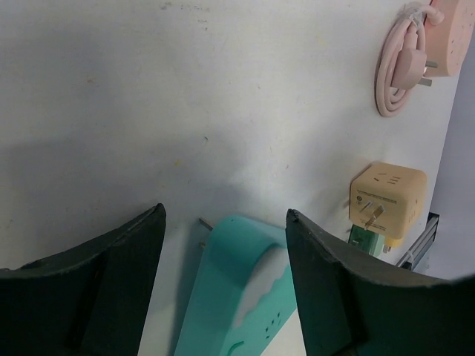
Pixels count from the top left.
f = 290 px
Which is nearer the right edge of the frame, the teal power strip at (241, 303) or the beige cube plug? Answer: The beige cube plug.
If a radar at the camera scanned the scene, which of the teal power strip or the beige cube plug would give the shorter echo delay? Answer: The teal power strip.
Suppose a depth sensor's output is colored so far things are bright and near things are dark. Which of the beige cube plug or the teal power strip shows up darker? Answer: The teal power strip.
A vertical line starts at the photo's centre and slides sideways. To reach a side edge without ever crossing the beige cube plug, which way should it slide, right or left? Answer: Left.
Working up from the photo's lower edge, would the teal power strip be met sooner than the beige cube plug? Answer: Yes.
